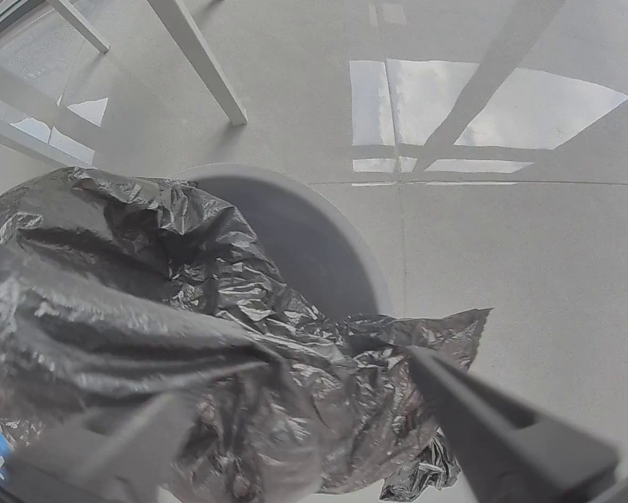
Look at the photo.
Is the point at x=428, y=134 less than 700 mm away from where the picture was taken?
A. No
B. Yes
B
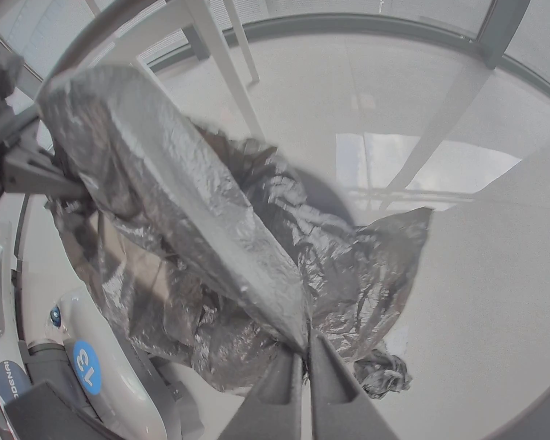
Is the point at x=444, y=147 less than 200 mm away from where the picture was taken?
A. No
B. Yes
A
